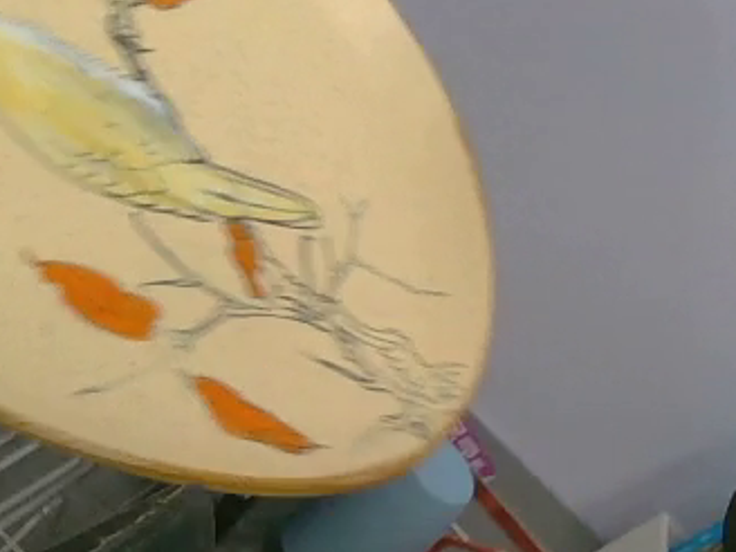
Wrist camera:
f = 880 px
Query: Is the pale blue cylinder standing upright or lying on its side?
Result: Lying on its side
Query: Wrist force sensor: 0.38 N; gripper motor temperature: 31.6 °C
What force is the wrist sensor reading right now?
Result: 0.38 N
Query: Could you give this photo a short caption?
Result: A yellow bird and orange leaves decorate a rounded cream plaque in front of a plain greyish wall.
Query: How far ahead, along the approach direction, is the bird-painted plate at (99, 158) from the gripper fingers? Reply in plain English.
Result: Around 92 mm to go.
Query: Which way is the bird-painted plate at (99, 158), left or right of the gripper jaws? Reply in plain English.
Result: My answer: left.
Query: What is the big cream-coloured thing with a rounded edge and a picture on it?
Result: A painted plate or plaque
